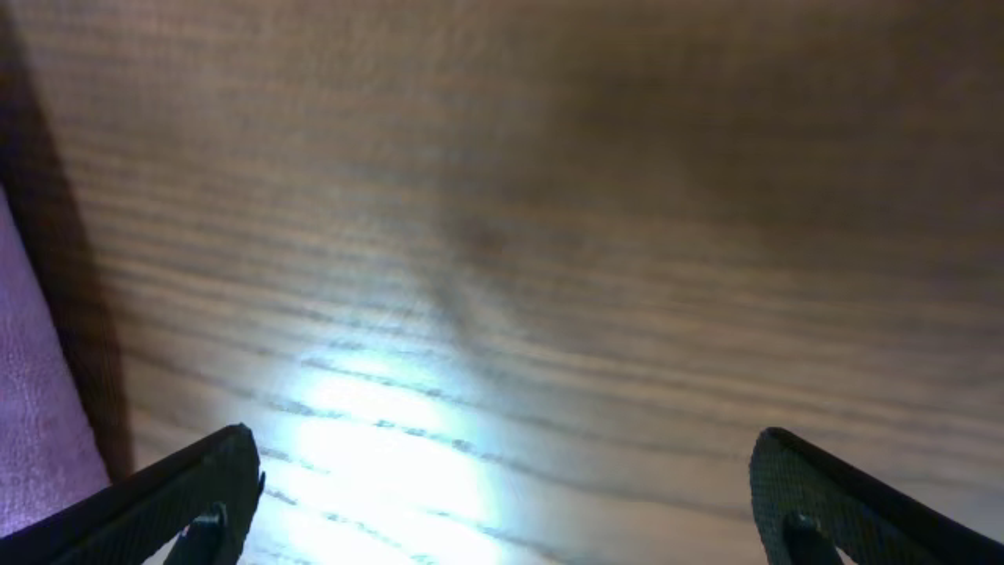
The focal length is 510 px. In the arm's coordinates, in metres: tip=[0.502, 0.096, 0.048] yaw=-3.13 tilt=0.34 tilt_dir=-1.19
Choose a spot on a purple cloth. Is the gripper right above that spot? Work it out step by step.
Purple cloth: pixel (54, 476)
Going straight down, the gripper lands at: (522, 375)
Gap right in the picture: about -0.147 m
Gap up in the picture: about -0.036 m
Picture right, in the arm's axes = (cos(yaw), sin(yaw)) = (cos(-3.13), sin(-3.13)) = (-1.000, -0.012)
Picture up, in the arm's axes = (-sin(yaw), cos(yaw)) = (0.012, -1.000)
Move = gap right * picture right + gap up * picture up = -0.147 * (-1.000, -0.012) + (-0.036) * (0.012, -1.000) = (0.147, 0.038) m
Goal = tip + move = (0.502, 0.096) + (0.147, 0.038) = (0.649, 0.134) m
Length of the move = sqrt(0.147^2 + 0.038^2) = 0.152 m
Lined up (within 0.02 m)? 0.152 >= 0.02, so no
